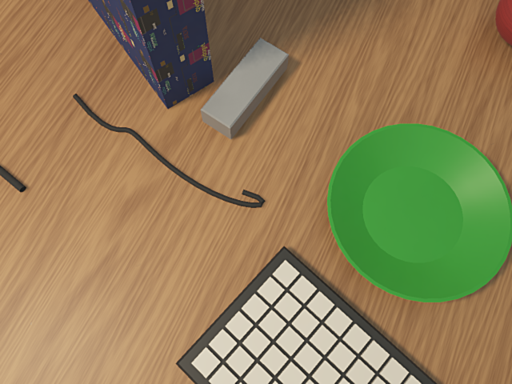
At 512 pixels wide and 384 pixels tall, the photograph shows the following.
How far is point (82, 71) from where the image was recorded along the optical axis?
0.458 metres

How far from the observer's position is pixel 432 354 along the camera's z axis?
378 mm

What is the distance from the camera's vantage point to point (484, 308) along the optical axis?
1.280ft

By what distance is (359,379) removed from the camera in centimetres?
35.5

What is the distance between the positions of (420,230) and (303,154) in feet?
0.414

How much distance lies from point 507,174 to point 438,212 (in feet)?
0.270

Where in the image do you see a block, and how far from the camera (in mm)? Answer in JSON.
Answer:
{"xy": [245, 88], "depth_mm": 425}

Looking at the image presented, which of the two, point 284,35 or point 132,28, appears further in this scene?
point 284,35

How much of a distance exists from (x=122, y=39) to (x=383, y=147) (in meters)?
0.267

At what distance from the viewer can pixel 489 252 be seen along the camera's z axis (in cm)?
38.9

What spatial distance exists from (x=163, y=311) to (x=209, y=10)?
0.313 metres

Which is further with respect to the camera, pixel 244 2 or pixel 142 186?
pixel 244 2

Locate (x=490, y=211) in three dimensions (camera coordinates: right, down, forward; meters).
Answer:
(0.207, 0.017, 0.403)

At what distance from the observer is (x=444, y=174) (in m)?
0.422

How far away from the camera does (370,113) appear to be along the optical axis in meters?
0.448

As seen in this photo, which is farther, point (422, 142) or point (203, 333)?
point (422, 142)

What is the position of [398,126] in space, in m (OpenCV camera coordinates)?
(0.132, -0.061, 0.419)

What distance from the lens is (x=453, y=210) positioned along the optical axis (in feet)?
1.356
